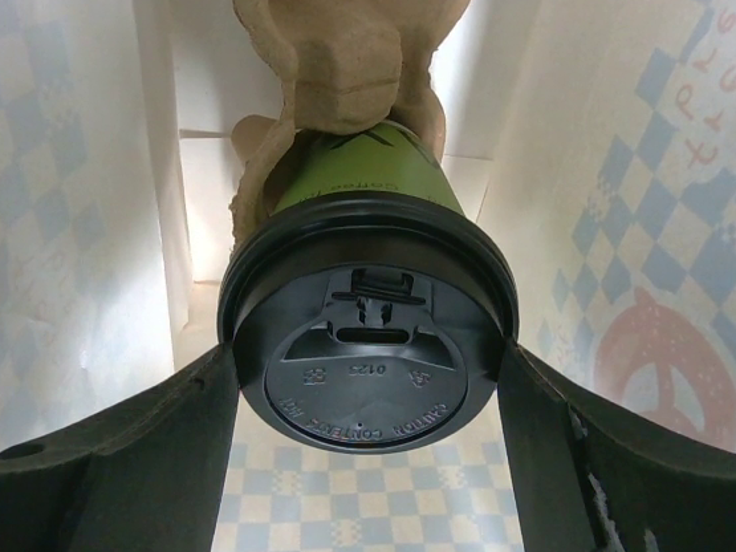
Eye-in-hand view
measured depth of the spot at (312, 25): 0.17 metres
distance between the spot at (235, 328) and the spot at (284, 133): 0.07 metres
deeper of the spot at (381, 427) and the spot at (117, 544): the spot at (381, 427)
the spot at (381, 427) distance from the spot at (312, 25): 0.13 metres
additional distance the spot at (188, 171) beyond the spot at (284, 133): 0.07 metres
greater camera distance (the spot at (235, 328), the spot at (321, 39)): the spot at (321, 39)
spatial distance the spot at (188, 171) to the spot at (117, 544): 0.20 metres
